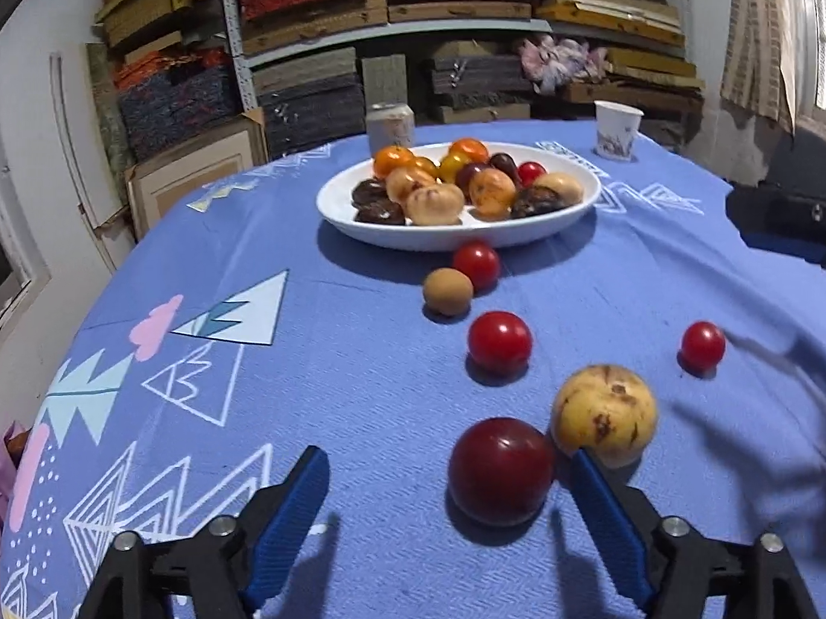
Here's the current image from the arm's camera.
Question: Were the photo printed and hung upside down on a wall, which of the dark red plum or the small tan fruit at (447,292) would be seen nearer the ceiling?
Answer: the dark red plum

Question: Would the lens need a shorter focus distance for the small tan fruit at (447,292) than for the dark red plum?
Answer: no

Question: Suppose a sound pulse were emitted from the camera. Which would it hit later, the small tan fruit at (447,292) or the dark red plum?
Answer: the small tan fruit

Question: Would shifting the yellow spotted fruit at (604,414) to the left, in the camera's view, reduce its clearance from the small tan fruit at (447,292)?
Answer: yes

